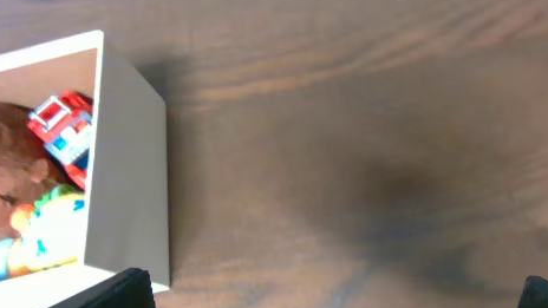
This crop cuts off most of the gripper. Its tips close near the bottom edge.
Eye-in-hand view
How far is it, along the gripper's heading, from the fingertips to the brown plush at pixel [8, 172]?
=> 18.9 centimetres
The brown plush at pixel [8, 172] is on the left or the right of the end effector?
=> left
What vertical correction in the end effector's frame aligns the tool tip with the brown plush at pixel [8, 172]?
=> 5.6 centimetres down
